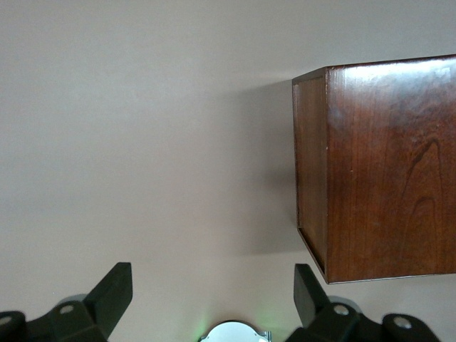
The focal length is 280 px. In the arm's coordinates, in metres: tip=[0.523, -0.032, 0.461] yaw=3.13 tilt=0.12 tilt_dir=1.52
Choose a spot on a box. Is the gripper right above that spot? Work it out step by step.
Box: pixel (385, 172)
Where the gripper would land: (226, 157)
Gap right in the image ≈ 0.246 m
Gap up in the image ≈ 0.007 m, ignoring height (the point only appears below the landing spot because of the viewpoint)
Image right, in the arm's axes = (cos(yaw), sin(yaw)) = (cos(3.13), sin(3.13)) = (-1.000, 0.012)
Image up, in the arm's axes = (-sin(yaw), cos(yaw)) = (-0.012, -1.000)
Move = gap right · image right + gap up · image up = 0.246 · (-1.000, 0.012) + 0.007 · (-0.012, -1.000) = (-0.246, -0.004) m
New position = tip + move = (0.523, -0.032) + (-0.246, -0.004) = (0.277, -0.036) m
Distance to move = √((-0.246)² + (-0.004)²) = 0.246 m
Lined up (within 0.02 m)? 0.246 ≥ 0.02, so no
